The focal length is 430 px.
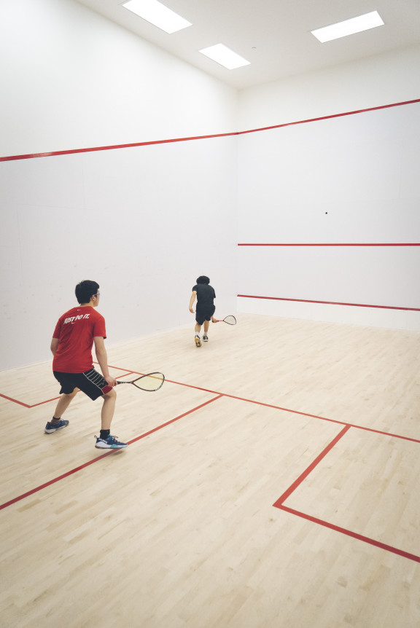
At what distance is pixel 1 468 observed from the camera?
6.93 ft

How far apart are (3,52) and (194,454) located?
140 inches

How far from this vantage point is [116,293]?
4.71 meters

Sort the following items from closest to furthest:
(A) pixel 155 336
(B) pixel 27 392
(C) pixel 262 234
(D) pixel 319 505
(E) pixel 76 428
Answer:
(D) pixel 319 505 < (E) pixel 76 428 < (B) pixel 27 392 < (A) pixel 155 336 < (C) pixel 262 234

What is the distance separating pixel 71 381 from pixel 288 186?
4969 millimetres

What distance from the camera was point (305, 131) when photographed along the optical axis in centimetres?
597

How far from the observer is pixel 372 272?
5.64 meters

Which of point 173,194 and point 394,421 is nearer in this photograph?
point 394,421

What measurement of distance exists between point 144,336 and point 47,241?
1.62 meters

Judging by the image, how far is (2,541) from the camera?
1.59 metres

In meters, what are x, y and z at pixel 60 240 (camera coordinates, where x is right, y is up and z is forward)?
(-1.44, 0.71, 4.11)

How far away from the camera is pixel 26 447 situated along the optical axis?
2.32 m

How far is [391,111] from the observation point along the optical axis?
5281 millimetres

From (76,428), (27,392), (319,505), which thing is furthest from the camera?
(27,392)

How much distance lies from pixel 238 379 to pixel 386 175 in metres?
3.61

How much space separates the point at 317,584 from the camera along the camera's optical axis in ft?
4.47

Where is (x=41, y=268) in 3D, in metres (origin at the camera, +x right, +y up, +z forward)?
(-1.57, 0.42, 3.96)

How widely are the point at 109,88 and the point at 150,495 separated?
4.14 m

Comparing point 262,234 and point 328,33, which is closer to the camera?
point 328,33

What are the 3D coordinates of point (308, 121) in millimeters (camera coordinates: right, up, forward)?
(1372, 2677, 5922)

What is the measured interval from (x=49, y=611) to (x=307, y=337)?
4.12 m

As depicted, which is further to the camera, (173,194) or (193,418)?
(173,194)

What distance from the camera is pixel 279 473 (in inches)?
80.1
